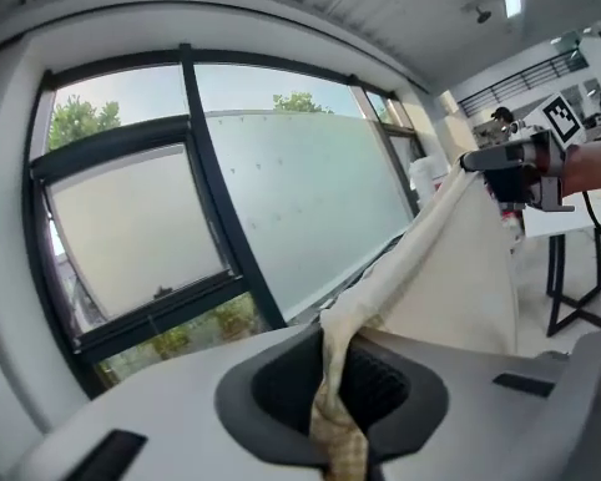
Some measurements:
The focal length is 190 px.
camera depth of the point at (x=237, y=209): 95.7 cm
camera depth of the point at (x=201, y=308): 74.2 cm
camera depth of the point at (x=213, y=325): 85.1 cm
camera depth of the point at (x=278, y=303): 98.3 cm
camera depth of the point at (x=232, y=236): 82.6 cm
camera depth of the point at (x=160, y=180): 83.4 cm
